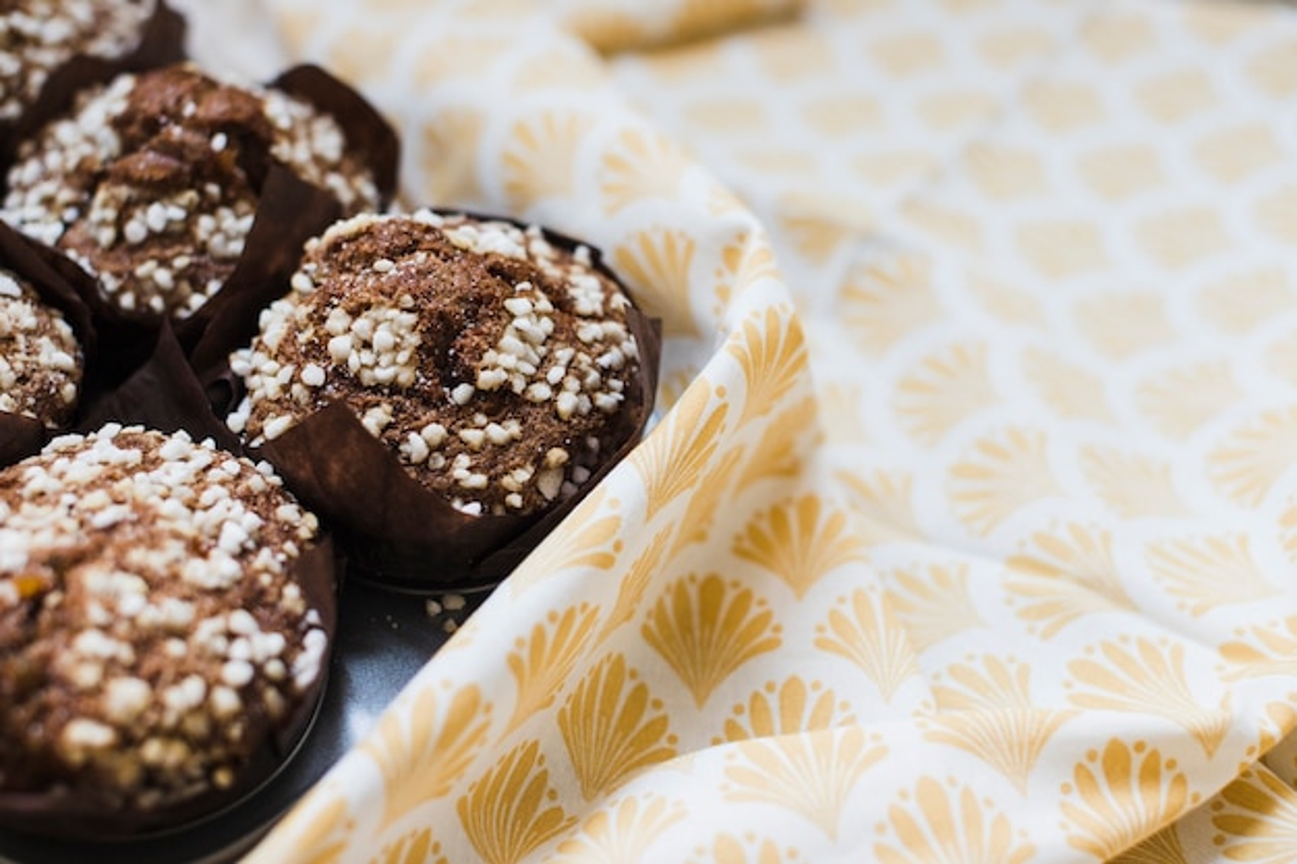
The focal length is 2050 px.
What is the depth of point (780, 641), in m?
0.407
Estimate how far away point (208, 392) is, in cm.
40.8
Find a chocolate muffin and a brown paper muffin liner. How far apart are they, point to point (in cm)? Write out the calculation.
Chocolate muffin: pixel (452, 355), depth ≈ 39.0 cm
Brown paper muffin liner: pixel (394, 500), depth ≈ 37.7 cm
Offset in the image plane ≈ 2.9 cm
Depth offset = 39.0 - 37.7 = 1.3 cm
Distance = √(offset in the image plane² + depth offset²) = √(2.9² + 1.3²) = 3.2 cm
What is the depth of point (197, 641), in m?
0.347
